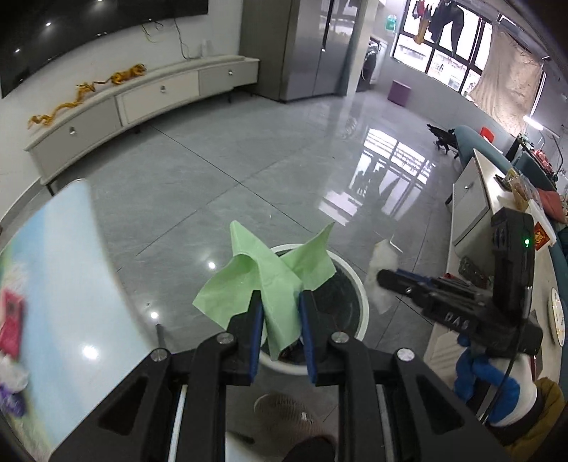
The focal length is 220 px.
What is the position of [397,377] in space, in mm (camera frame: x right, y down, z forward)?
(39, 46, 54)

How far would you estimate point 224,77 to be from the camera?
1.29m

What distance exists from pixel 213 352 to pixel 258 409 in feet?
1.70

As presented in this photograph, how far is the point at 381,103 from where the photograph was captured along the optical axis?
223.5 centimetres

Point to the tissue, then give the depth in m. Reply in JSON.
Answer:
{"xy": [382, 258], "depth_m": 0.198}

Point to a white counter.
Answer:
(497,199)

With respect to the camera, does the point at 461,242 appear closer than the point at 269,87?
Yes

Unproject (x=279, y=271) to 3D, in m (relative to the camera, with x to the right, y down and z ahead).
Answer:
(-0.001, 0.018, 0.120)

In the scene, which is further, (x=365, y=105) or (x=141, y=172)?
(x=365, y=105)

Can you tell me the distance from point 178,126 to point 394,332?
63.99 inches

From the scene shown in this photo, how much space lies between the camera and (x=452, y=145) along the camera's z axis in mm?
1686

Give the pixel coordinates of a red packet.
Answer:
[11,327]

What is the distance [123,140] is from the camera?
1.09m

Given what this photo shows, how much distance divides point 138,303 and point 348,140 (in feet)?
4.82

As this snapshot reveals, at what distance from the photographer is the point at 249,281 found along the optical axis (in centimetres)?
14.0

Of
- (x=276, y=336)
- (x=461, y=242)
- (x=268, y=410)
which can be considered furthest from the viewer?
(x=461, y=242)

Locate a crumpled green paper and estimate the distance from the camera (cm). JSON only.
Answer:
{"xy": [263, 281], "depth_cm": 11.2}

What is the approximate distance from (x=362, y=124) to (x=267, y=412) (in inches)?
76.13

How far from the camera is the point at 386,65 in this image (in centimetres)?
229.7

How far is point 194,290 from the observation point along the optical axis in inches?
24.36

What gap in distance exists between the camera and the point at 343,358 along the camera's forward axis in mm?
66

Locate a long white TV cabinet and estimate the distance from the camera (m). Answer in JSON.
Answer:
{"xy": [142, 96], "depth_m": 0.928}

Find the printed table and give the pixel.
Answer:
(64, 267)
